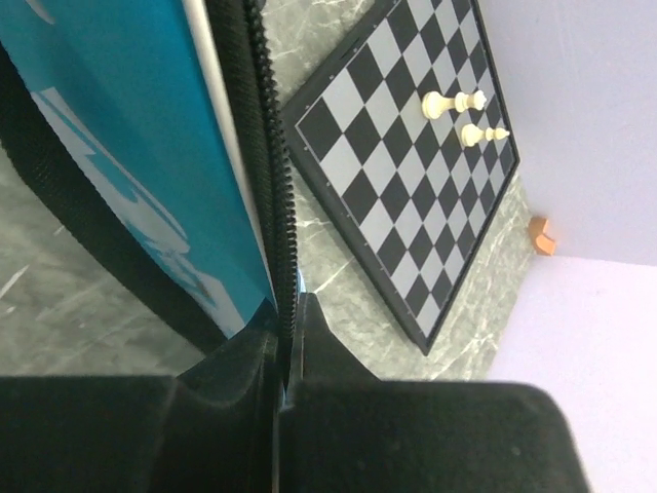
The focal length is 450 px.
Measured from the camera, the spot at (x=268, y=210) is 3.7 in away.
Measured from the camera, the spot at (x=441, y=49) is 17.5 in away.
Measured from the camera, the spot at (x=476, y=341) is 25.2 in away.
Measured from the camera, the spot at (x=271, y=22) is 12.3 in away.
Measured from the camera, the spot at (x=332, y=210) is 13.9 in away.
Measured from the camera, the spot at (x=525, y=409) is 1.3 in away.
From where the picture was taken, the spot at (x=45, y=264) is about 8.8 in away.
